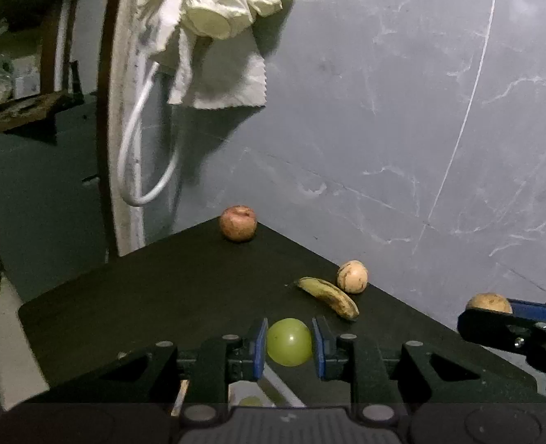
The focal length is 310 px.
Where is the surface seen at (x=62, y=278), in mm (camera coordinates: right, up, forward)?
(-841, -200, 987)

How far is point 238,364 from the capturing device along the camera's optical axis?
100 millimetres

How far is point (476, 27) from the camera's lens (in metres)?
0.283

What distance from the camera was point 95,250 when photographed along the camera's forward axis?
1.090 meters

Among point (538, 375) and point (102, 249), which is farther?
point (102, 249)

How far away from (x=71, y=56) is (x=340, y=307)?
1.677 m

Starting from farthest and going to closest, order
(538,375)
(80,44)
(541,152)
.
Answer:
1. (80,44)
2. (538,375)
3. (541,152)

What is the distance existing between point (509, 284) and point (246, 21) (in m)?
0.577

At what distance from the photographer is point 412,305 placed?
47.1 cm

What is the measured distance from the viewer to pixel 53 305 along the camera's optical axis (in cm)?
33.6

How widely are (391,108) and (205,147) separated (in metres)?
0.419

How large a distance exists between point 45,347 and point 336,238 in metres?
0.488

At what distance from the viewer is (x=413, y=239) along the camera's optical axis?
17.39 inches

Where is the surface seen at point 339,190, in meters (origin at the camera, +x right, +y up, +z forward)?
(0.111, 0.053, 0.499)

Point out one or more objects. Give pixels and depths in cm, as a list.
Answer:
- dark table [155, 295]: 40.0 cm
- round green fruit [289, 341]: 13.8 cm
- spotted banana [329, 297]: 42.7 cm
- white cloth [221, 20]: 38.1 cm
- striped tan fruit [352, 276]: 45.5 cm
- red apple [238, 223]: 52.4 cm

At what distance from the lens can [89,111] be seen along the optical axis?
2.856ft

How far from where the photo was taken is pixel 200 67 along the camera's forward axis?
1.616 ft

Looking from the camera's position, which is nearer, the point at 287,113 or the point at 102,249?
the point at 287,113
